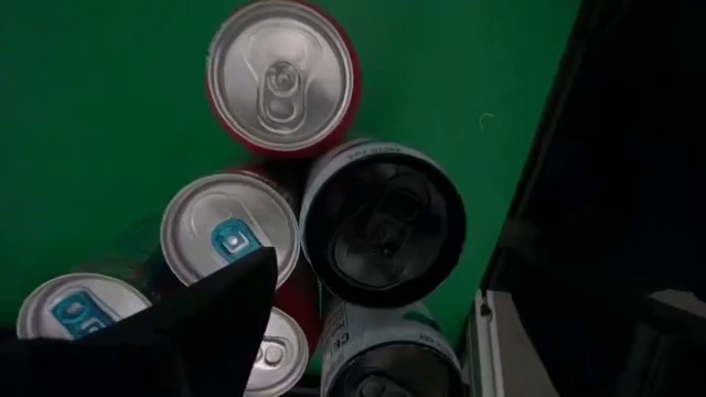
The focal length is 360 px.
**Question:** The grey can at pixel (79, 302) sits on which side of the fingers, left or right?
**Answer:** left

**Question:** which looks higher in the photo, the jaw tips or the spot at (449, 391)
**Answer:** the jaw tips

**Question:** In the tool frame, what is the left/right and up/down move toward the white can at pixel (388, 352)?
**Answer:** 0.2 centimetres right / 4.0 centimetres down

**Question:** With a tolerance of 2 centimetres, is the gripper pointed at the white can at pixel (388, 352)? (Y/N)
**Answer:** N

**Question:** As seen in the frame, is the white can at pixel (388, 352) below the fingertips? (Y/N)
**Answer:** Y

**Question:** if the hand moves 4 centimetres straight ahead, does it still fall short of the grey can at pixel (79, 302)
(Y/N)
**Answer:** N

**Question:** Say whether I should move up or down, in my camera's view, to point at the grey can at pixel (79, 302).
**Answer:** down

